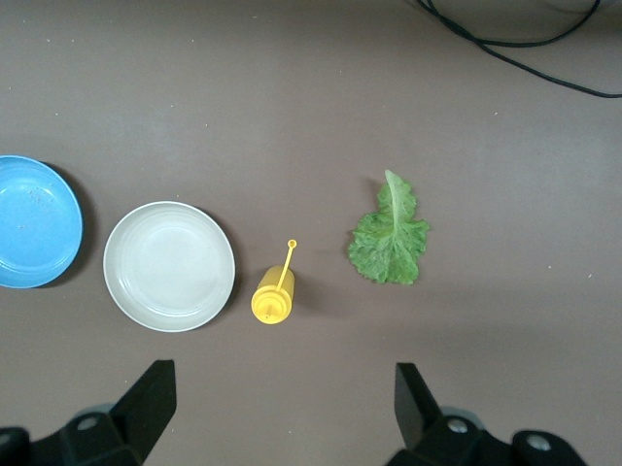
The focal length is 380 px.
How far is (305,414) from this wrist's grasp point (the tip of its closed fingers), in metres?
0.501

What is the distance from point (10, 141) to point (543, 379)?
91.1cm

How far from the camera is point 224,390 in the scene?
0.605 m

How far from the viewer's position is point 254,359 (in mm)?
599

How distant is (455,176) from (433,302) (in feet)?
0.647

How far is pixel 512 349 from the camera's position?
593 mm

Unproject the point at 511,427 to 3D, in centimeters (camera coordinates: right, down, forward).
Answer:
(32.3, 31.5, 60.6)

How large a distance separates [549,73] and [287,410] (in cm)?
65.5

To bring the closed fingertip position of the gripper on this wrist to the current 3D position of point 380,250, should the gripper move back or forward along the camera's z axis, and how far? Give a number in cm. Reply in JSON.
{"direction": "forward", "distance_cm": 39.6}

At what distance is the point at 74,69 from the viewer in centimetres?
55.6

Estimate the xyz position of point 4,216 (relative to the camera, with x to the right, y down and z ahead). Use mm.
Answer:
(-470, -27, 566)

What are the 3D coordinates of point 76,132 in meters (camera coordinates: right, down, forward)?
(-0.359, -0.155, 0.565)

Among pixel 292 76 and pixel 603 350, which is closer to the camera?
pixel 292 76

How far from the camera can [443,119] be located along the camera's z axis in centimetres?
55.7

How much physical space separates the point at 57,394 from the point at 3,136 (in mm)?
417

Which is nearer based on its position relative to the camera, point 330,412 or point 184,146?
point 184,146

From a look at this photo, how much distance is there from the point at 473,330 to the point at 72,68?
0.732 meters

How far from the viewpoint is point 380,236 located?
1.831 feet

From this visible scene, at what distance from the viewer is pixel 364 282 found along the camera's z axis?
585 millimetres

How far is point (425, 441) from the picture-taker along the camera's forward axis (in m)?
0.100

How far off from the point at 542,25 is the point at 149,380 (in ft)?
2.191

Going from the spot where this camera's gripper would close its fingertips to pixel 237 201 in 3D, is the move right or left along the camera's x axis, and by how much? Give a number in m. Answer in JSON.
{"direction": "left", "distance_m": 0.105}

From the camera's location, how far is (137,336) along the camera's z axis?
0.597 meters

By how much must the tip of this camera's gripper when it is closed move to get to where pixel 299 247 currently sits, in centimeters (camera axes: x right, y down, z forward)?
(-1.0, -4.0, 41.6)

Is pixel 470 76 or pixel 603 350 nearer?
pixel 470 76
